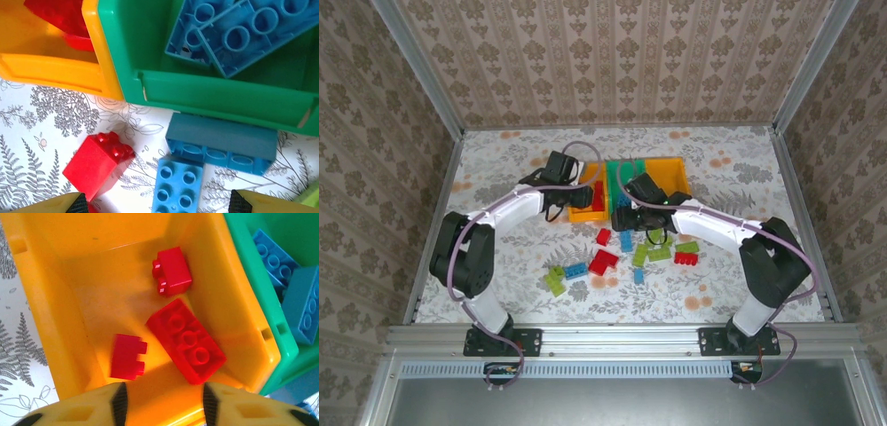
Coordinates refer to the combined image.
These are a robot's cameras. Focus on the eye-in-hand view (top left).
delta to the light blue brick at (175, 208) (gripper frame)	right 1 centimeter, then down 5 centimeters, then forward 4 centimeters
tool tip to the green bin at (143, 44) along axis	7 centimeters
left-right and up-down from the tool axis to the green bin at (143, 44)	left 1 centimeter, then up 6 centimeters
